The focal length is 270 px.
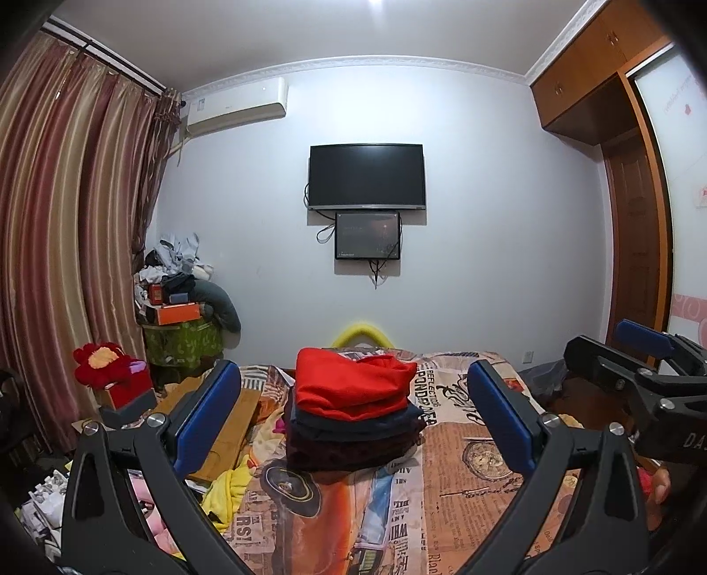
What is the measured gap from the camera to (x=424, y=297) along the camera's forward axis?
66.37 inches

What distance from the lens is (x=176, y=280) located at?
54.68 inches

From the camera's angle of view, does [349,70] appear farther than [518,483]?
Yes

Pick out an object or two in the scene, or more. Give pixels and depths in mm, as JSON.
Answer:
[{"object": "TV", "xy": [367, 176], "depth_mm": 1578}, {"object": "bed", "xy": [464, 465], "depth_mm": 431}]

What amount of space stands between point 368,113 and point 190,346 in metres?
1.884

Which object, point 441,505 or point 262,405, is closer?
point 441,505

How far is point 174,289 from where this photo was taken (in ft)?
4.485

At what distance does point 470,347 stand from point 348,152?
150.8 cm

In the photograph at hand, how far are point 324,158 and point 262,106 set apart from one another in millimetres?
635

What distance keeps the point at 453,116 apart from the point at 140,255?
2.518m

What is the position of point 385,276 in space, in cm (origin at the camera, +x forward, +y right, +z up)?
(168.8, 18.5, 5.9)

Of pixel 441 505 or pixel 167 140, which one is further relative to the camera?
pixel 167 140

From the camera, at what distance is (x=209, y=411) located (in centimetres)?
8.5

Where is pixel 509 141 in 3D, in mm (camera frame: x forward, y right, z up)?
(1545, 1123, 1050)

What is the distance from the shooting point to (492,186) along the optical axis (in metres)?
1.589

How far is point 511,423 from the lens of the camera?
77 mm

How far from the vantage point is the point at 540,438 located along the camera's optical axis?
6.3 centimetres

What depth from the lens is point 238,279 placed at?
1.744m
